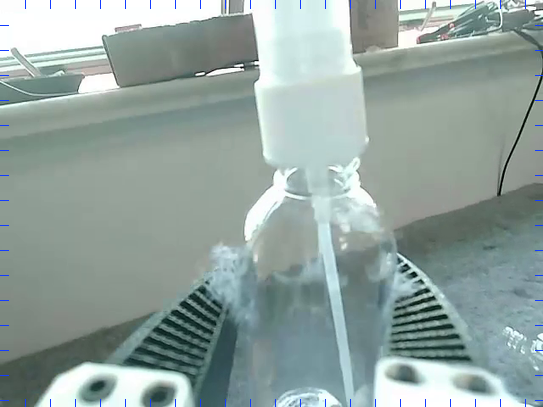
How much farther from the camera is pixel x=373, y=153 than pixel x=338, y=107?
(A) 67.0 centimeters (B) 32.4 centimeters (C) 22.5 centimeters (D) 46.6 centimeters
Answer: D
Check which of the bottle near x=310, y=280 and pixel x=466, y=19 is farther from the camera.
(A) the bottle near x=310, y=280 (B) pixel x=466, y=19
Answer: B
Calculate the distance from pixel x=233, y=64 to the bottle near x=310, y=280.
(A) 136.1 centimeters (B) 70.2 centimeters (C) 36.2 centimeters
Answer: C
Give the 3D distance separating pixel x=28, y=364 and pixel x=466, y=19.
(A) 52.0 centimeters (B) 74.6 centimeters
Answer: B
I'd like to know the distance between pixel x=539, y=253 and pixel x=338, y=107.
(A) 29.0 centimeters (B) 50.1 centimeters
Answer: B
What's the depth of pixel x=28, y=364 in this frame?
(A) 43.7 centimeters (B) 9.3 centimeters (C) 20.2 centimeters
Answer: A
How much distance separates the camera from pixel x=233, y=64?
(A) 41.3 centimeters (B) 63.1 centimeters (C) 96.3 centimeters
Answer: A
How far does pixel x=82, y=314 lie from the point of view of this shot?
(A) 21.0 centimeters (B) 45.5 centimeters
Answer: B
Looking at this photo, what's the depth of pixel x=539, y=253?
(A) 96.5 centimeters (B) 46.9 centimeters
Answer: B
